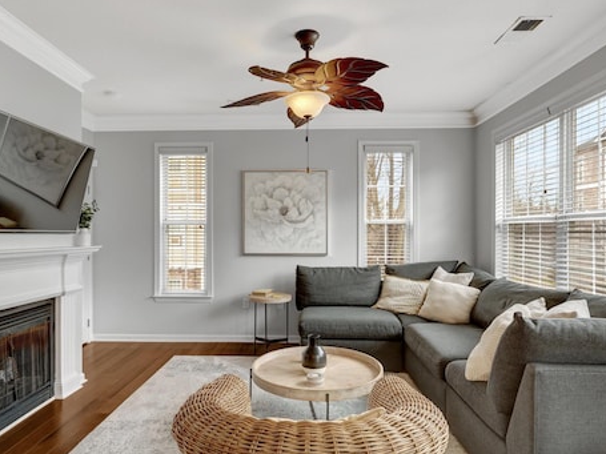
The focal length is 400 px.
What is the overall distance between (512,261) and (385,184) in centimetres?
155

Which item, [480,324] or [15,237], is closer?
[15,237]

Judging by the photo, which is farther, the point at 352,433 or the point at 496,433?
the point at 496,433

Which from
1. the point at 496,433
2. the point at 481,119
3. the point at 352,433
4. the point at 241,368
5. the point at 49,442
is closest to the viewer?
the point at 352,433

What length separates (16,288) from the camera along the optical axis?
2.59m

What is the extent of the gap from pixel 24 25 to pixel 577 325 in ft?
11.6

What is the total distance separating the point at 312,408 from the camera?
2.55 meters

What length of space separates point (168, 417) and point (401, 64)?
10.5 ft

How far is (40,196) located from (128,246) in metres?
1.92

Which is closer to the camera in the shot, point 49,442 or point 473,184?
point 49,442

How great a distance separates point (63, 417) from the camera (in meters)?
2.71

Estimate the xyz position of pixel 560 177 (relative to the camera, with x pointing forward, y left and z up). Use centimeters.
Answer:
(316, -200, 38)

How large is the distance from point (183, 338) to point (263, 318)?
96cm

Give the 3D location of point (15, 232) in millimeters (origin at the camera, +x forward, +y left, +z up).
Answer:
(2547, 1887, -37)

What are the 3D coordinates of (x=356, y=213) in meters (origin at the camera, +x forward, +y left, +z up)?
(4.55, -0.60, 0.15)

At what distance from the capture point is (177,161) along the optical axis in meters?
4.63

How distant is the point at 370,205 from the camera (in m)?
4.61

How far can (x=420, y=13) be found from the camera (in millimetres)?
2515

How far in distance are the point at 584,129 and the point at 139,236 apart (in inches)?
171

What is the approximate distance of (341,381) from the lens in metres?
2.16

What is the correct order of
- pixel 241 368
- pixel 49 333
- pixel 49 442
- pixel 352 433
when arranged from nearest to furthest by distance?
pixel 352 433, pixel 49 442, pixel 49 333, pixel 241 368

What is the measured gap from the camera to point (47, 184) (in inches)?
108

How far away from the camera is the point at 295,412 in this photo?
277 centimetres
